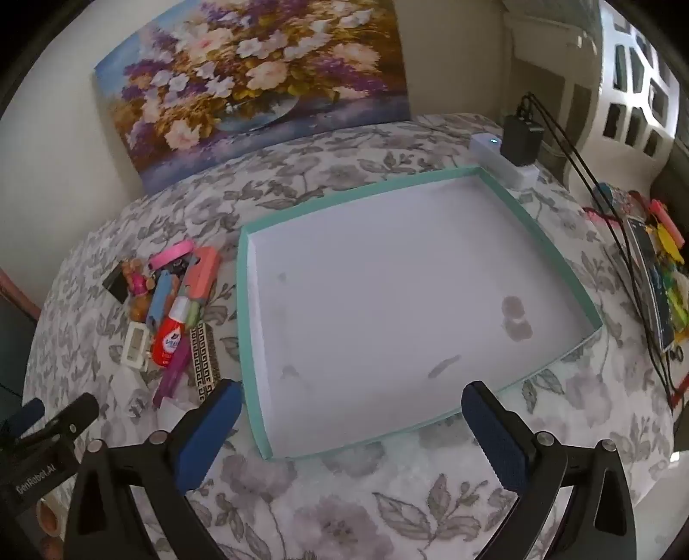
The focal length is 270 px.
Input: depth from camera for the spot at (150, 289)
Output: about 23.9 cm
Input: Depth-wise, the spot at (265, 266) or the spot at (309, 136): which comes first?
Output: the spot at (265, 266)
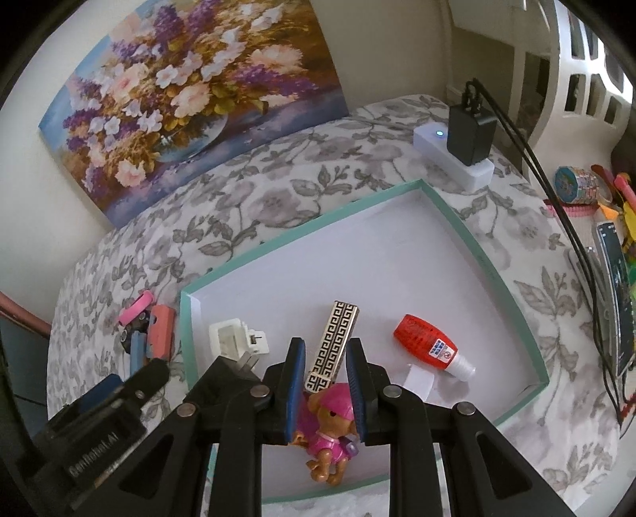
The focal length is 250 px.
Input: depth from camera for the spot at (415, 123)
Output: about 31.3 cm
Input: Depth-wise, the spot at (371, 476) or the spot at (250, 201): which comes first?
Output: the spot at (371, 476)
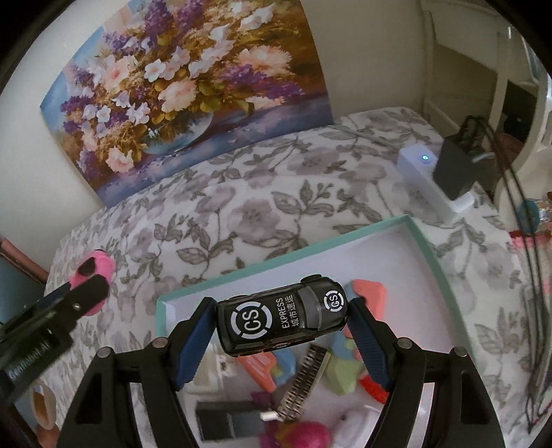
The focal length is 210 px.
Input: depth from camera for the spot at (454, 220)
Output: about 18.5 cm
